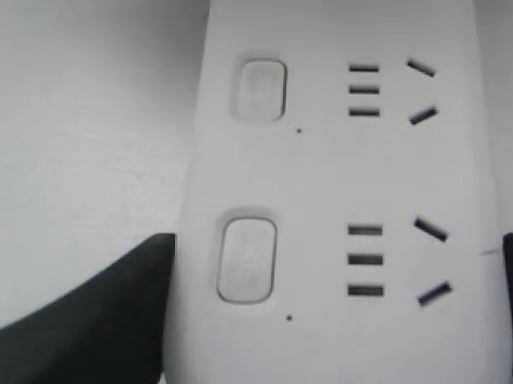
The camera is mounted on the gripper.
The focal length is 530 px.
If the power strip and the switch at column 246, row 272 swapped places, which way would the switch have to move across the image, left or right? -> right
Approaching the switch to sweep it over to the power strip: come at it from the right or left, in camera terms? -> left
